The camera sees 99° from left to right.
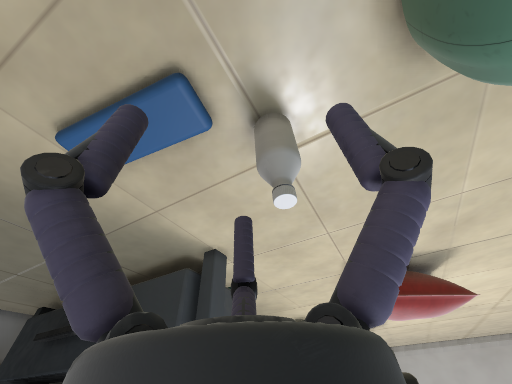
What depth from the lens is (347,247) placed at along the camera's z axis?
767mm

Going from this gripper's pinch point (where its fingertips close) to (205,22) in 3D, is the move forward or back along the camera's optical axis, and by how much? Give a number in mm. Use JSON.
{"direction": "forward", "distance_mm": 161}

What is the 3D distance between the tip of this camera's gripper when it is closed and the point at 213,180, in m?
0.38

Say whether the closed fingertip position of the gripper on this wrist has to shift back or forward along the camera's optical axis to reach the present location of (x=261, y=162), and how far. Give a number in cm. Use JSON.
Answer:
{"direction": "forward", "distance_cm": 19.3}

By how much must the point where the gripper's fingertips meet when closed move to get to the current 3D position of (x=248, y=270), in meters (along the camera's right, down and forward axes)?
(0.004, 0.068, 0.009)

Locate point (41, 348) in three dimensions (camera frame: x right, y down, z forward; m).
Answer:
(-0.798, 0.582, 0.811)

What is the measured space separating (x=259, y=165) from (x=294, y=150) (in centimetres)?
5.6

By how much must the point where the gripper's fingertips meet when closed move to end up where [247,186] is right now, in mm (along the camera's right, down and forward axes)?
(-11, 5, 392)

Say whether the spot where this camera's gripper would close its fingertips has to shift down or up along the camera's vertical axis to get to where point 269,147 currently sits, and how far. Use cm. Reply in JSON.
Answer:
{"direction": "up", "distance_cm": 4.7}

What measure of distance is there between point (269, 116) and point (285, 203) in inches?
6.64

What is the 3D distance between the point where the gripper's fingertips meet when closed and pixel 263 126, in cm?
25.2

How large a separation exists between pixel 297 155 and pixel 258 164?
5.9 centimetres

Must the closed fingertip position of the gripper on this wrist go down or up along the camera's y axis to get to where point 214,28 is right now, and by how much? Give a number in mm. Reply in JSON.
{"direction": "up", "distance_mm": 203}

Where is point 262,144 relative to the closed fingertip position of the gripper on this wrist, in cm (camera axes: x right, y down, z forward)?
(1.9, -5.5, 20.6)

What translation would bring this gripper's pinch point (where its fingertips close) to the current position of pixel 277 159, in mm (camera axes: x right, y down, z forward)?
(39, -28, 179)

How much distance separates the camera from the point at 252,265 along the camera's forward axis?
142mm

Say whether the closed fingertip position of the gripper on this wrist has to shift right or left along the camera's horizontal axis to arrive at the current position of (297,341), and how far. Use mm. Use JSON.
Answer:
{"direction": "right", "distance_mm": 16}

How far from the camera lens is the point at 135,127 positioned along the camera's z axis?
0.09 m

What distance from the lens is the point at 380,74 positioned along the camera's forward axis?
1.138ft

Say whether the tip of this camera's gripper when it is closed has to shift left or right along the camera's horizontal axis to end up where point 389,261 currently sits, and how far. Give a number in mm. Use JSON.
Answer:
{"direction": "right", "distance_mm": 43}
